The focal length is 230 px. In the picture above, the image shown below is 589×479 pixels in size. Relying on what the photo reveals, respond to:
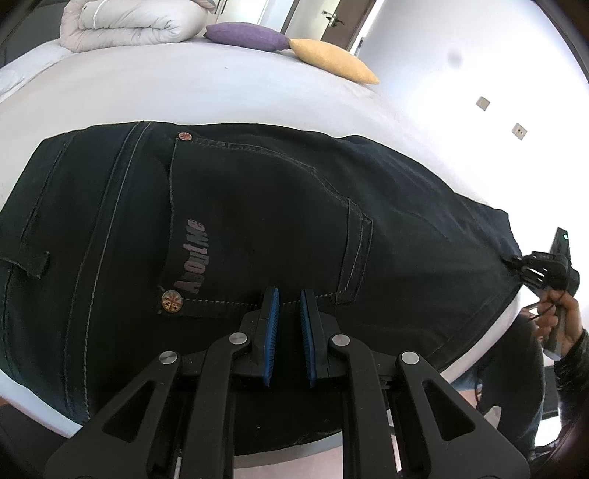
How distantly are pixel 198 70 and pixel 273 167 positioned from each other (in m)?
0.405

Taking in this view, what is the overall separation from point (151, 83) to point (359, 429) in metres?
0.463

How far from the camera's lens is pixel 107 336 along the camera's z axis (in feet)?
0.256

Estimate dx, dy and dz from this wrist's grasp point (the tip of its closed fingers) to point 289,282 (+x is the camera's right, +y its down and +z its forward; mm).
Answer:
(0, -12, 7)

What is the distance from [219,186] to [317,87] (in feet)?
1.765

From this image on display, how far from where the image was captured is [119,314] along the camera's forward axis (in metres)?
0.087

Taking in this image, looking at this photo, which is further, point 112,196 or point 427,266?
point 427,266

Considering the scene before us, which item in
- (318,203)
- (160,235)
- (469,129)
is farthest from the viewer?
(469,129)

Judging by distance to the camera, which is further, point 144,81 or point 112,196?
point 144,81

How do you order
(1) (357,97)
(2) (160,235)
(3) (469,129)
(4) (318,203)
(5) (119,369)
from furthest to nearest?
(3) (469,129)
(1) (357,97)
(4) (318,203)
(2) (160,235)
(5) (119,369)

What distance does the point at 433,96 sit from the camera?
1415 mm

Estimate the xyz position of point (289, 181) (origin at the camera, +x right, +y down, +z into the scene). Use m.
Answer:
(0.000, -0.044, 0.158)

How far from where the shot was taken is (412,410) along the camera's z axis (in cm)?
4.6

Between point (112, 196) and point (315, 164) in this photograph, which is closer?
point (112, 196)

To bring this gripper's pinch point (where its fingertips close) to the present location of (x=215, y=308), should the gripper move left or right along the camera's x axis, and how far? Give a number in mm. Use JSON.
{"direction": "left", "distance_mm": 39}

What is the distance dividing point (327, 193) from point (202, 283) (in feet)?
0.363

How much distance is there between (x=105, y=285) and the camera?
3.33 inches

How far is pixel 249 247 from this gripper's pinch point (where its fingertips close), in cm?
4.0

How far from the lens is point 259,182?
0.148 m

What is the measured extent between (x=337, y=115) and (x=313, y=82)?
237 millimetres

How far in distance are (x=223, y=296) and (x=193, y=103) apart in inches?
10.80

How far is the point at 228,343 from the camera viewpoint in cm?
7.8

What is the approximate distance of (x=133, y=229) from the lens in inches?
3.99

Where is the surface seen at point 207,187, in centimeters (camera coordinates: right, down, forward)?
(-5.0, -3.5, 13.2)

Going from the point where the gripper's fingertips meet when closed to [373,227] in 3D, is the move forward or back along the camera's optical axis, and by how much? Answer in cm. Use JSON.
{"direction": "forward", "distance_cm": 4.8}

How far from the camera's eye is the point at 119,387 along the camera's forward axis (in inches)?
2.81

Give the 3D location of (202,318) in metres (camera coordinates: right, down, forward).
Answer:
(-0.046, 0.039, 0.110)
